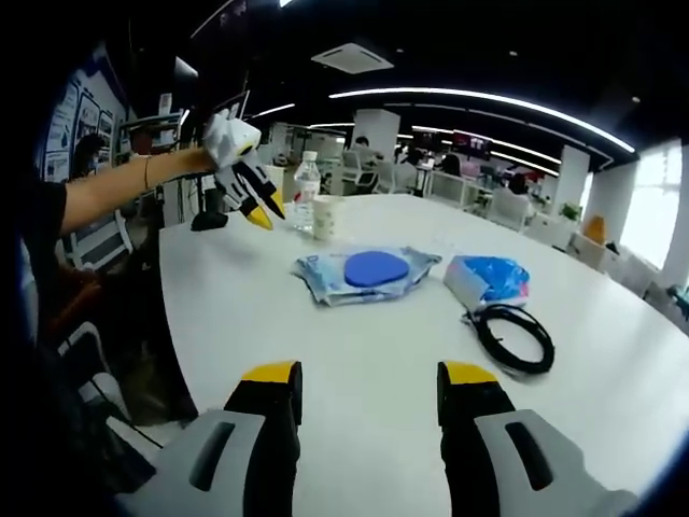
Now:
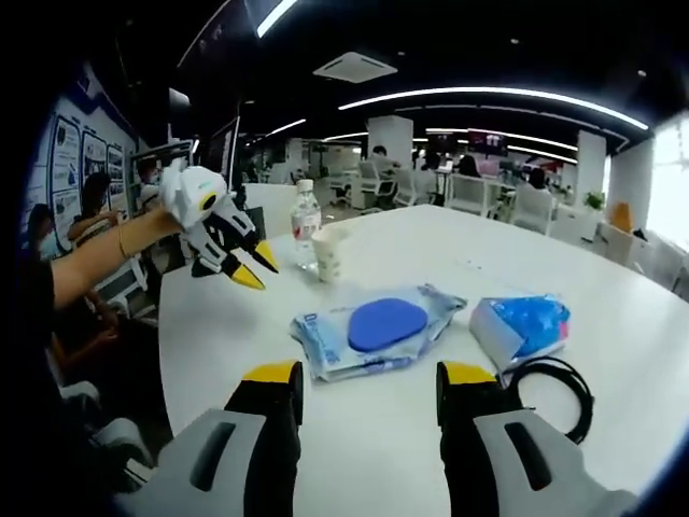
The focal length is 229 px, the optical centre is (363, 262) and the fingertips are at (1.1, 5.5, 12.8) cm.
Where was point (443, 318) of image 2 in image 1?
[422, 268]
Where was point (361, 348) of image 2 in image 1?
[356, 284]
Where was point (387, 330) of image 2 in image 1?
[376, 273]
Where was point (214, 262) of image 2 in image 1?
[237, 199]
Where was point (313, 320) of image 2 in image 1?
[315, 261]
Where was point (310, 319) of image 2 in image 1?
[312, 260]
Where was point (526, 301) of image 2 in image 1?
[491, 257]
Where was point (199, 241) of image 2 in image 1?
[227, 181]
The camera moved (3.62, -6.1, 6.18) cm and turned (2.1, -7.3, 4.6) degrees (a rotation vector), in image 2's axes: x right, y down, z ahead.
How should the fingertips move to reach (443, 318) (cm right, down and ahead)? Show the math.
In image 1: (422, 268)
Lens distortion: too large to triangulate
Depth ≈ 28.4 cm
Right of the camera ≈ 10.6 cm
Down from the camera ≈ 7.4 cm
Offset = (right, down, depth) - fingertips = (10.6, 7.4, 28.4) - (1.1, 5.5, 12.8) = (9.5, 1.9, 15.6) cm
Between the fingers? no
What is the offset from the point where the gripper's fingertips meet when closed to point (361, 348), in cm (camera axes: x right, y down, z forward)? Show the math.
In image 1: (356, 284)
Lens distortion: too large to triangulate
Depth ≈ 25.6 cm
Right of the camera ≈ -0.3 cm
Down from the camera ≈ 10.1 cm
Offset = (right, down, depth) - fingertips = (-0.3, 10.1, 25.6) - (1.1, 5.5, 12.8) = (-1.4, 4.6, 12.8) cm
Between the fingers? no
